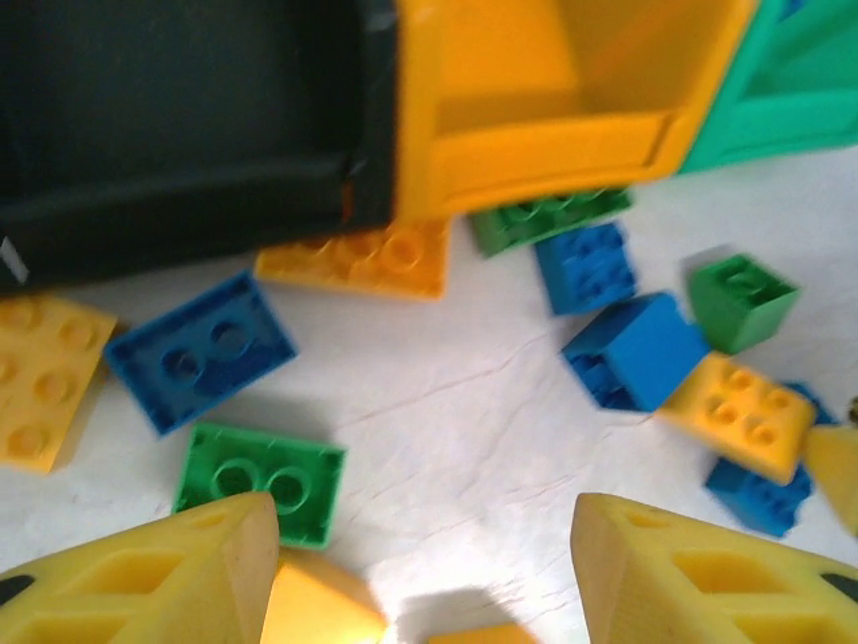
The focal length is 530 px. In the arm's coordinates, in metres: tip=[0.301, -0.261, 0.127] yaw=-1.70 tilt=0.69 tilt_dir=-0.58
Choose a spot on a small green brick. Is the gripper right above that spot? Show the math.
Small green brick: pixel (231, 462)
Spot straight below the gripper: (339, 471)
Error right in the picture ≈ -0.033 m
Error up in the picture ≈ 0.004 m
Picture right, in the arm's axes = (cos(yaw), sin(yaw)) = (cos(-1.70), sin(-1.70)) = (-0.129, -0.992)
Picture up, in the arm's axes = (-sin(yaw), cos(yaw)) = (0.992, -0.129)
Move = error right × picture right + error up × picture up = -0.033 × (-0.129, -0.992) + 0.004 × (0.992, -0.129) = (0.008, 0.032) m
New position = tip + move = (0.301, -0.261) + (0.008, 0.032) = (0.309, -0.229) m
Length of the move = √(0.008² + 0.032²) = 0.033 m
Lined up (within 0.02 m)? 0.033 ≥ 0.02, so no
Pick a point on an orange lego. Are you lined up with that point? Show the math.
Orange lego: pixel (748, 416)
Spot straight below the gripper: (339, 471)
Error right in the picture ≈ 0.165 m
Error up in the picture ≈ 0.014 m
Picture right, in the arm's axes = (cos(yaw), sin(yaw)) = (cos(-1.70), sin(-1.70)) = (-0.129, -0.992)
Picture up, in the arm's axes = (-sin(yaw), cos(yaw)) = (0.992, -0.129)
Move = error right × picture right + error up × picture up = 0.165 × (-0.129, -0.992) + 0.014 × (0.992, -0.129) = (-0.007, -0.165) m
New position = tip + move = (0.301, -0.261) + (-0.007, -0.165) = (0.294, -0.426) m
Length of the move = √((-0.007)² + (-0.165)²) = 0.165 m
Lined up (within 0.02 m)? 0.165 ≥ 0.02, so no
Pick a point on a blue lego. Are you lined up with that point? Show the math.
Blue lego: pixel (185, 361)
Spot straight below the gripper: (339, 471)
Error right in the picture ≈ -0.047 m
Error up in the picture ≈ 0.034 m
Picture right, in the arm's axes = (cos(yaw), sin(yaw)) = (cos(-1.70), sin(-1.70)) = (-0.129, -0.992)
Picture up, in the arm's axes = (-sin(yaw), cos(yaw)) = (0.992, -0.129)
Move = error right × picture right + error up × picture up = -0.047 × (-0.129, -0.992) + 0.034 × (0.992, -0.129) = (0.040, 0.042) m
New position = tip + move = (0.301, -0.261) + (0.040, 0.042) = (0.341, -0.219) m
Length of the move = √(0.040² + 0.042²) = 0.058 m
Lined up (within 0.02 m)? 0.058 ≥ 0.02, so no
